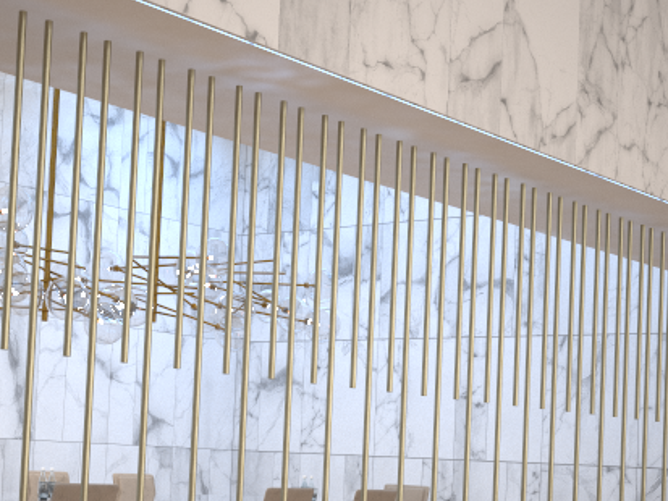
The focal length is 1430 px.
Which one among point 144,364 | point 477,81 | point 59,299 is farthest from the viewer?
point 59,299

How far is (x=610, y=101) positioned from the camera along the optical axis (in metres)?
6.55

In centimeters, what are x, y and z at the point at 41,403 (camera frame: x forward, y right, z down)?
(1414, -293, 152)

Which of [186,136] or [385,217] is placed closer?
[186,136]

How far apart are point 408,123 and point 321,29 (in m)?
0.85

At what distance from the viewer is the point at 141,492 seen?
444cm

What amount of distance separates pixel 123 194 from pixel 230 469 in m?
3.46

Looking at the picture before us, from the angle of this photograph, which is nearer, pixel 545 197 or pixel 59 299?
pixel 545 197

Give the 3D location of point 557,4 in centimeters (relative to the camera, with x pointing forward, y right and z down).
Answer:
(619, 93, -102)

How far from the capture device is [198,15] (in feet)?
14.4

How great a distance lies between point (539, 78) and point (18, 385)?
356 inches

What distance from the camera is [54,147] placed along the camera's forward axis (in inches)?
387

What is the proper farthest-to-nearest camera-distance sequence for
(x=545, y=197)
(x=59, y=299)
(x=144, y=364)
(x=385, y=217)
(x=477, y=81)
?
1. (x=385, y=217)
2. (x=59, y=299)
3. (x=545, y=197)
4. (x=477, y=81)
5. (x=144, y=364)

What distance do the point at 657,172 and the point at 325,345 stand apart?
30.0 ft

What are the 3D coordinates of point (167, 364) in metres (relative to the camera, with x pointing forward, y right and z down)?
(15.62, -1.83, 1.25)

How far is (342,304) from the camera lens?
1573cm

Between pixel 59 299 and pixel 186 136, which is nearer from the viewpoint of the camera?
pixel 186 136

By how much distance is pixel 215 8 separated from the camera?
4456mm

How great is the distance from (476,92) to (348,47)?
0.82m

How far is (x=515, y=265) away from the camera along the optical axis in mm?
14482

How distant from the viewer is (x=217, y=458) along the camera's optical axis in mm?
16180

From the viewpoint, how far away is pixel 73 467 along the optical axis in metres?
14.4

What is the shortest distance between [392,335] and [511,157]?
1056 mm
